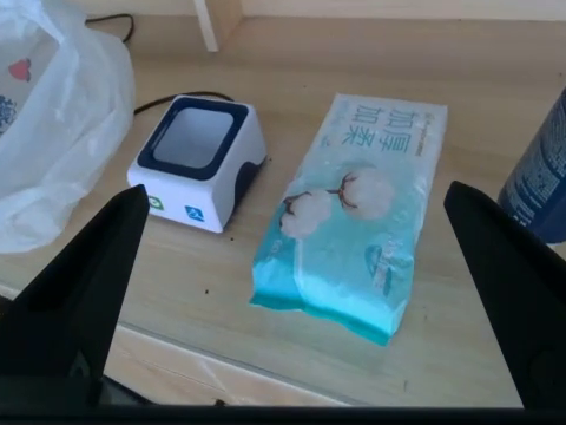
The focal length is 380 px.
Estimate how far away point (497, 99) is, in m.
0.402
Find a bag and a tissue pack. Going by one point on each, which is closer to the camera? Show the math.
Bag: pixel (17, 40), depth ≈ 45.4 cm
Tissue pack: pixel (334, 260), depth ≈ 26.0 cm
Depths: 26.0 < 45.4
Closer: tissue pack
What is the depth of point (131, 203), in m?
0.109
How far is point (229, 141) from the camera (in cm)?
33.6
